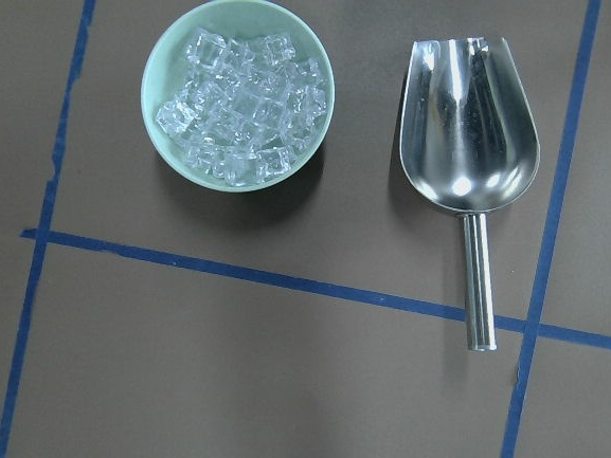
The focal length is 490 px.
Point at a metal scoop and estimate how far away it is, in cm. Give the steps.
Location: (469, 142)
Opposite edges: (469, 38), (469, 348)
Apparent size = 348 - 38 = 310 px
True size: about 23.8 cm
Depth = focal length * true size / apparent size = 490 * 23.8 / 310 = 37.6 cm
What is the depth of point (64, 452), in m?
0.40
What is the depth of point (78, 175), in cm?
40.3
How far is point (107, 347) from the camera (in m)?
0.40
